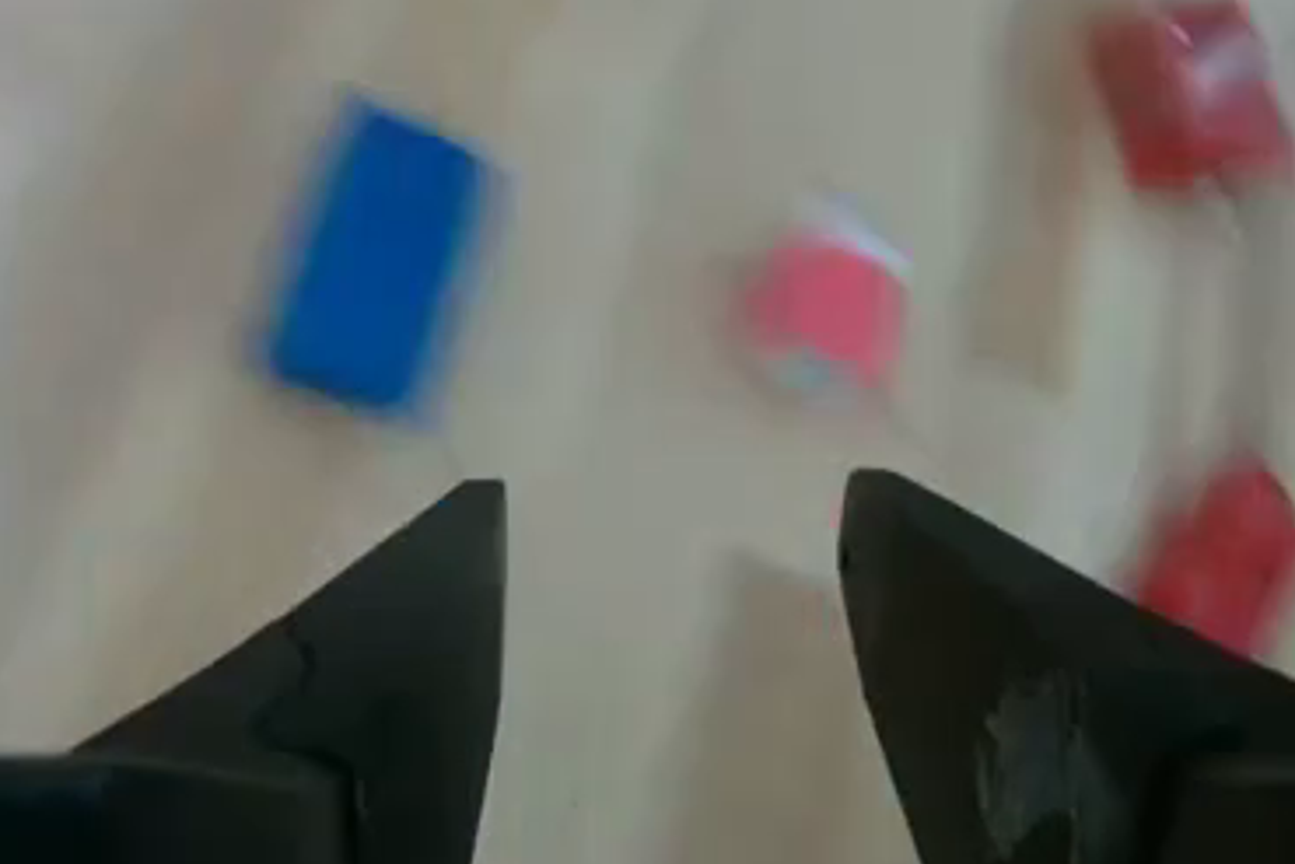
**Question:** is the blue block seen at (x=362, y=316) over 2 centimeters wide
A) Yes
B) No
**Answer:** A)

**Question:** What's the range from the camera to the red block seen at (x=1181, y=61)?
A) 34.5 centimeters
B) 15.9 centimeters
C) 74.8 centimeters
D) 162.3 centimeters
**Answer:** A)

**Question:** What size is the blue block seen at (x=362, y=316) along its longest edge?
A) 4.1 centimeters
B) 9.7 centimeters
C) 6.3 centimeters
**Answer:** C)

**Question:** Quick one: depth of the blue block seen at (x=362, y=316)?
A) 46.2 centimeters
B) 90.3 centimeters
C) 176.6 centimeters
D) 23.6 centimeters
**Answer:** D)

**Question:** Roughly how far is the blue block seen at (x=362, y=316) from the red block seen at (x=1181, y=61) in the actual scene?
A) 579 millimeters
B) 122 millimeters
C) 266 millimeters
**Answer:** C)

